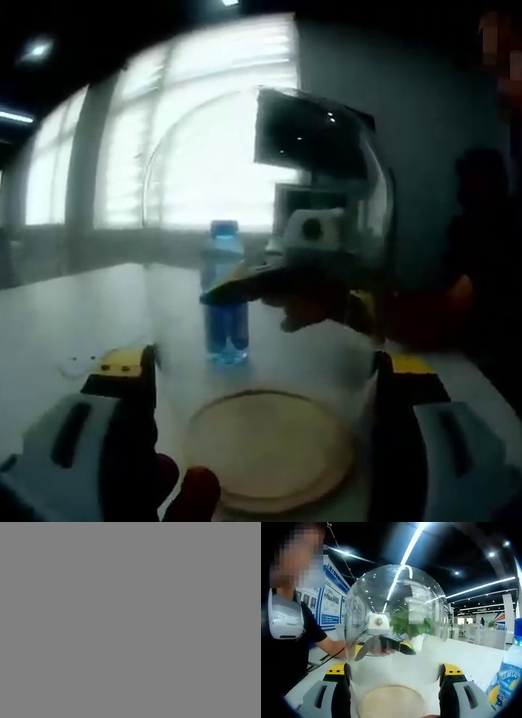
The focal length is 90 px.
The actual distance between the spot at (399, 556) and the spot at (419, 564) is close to 74 centimetres.
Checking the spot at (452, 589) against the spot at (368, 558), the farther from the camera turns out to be the spot at (452, 589).
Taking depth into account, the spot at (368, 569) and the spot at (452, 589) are 370 centimetres apart.
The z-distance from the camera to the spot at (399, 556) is 197 centimetres.
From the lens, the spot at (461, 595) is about 333 centimetres away.
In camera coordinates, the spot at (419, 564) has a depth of 230 centimetres.
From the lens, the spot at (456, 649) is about 55 centimetres away.
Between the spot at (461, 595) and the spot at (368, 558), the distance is 452 centimetres.
